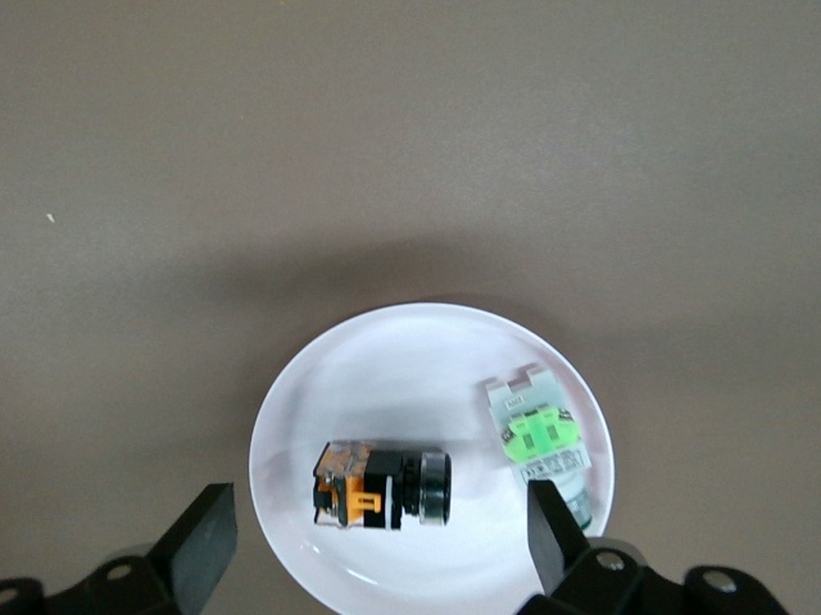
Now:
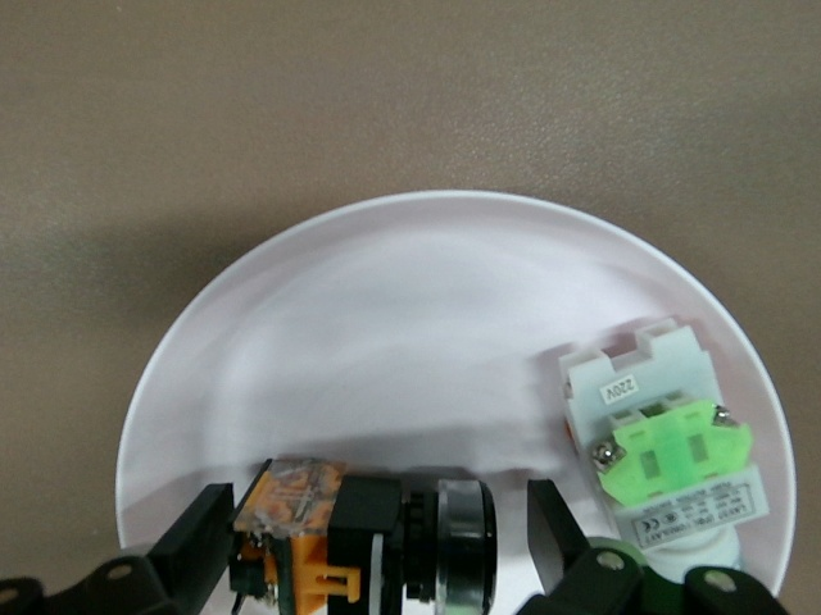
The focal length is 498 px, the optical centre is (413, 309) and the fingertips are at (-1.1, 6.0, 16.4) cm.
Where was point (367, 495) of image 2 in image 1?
[383, 459]
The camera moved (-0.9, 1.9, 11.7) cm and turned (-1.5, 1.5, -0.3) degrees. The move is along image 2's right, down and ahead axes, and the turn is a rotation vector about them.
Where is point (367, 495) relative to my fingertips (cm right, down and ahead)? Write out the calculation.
In image 1: (383, 459)
Lens distortion: small
Without the rotation = (383, 459) rotated by (1.5, -1.5, 0.3) degrees = (369, 445)
Disparity in y = 445 - 495 = -50 px
Pixels from centre = 445 - 309 = 136 px
Depth = (focal length * move down - pixels from centre * move ahead) / disparity = (498 * 1.9 - 136 * 11.7) / (-50) = (946.2 - 1591.2) / (-50) = -645 / (-50) = 12.9 cm
Right of the camera = (x - centre x) * depth / focal length = (367 - 413) * 12.9 / 498 = -1.2 cm
Down from the camera = (y - centre y) * depth / focal length = (495 - 309) * 12.9 / 498 = 4.8 cm
Offset = (right, down, depth) - fingertips = (-1.2, 4.8, 12.9) - (-1.1, 6.0, 16.4) = (-0.1, -1.2, -3.5) cm
Would closing now pinch that exact spot? maybe
